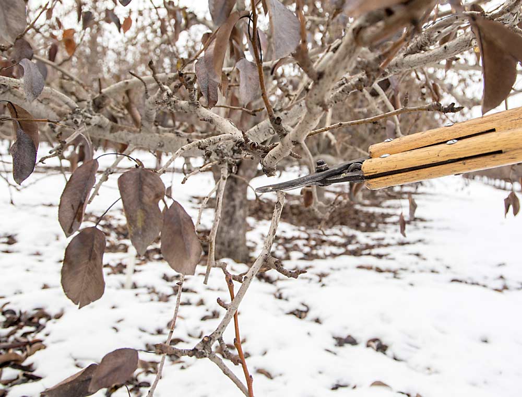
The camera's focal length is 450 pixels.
range to the curled dry leaf seen at <142, 205> ... 37.6 centimeters
the thin twig seen at <390, 114> depth estimate ... 48.5 centimeters
point <74, 200> or point <521, 42> nearer camera ... point <521, 42>
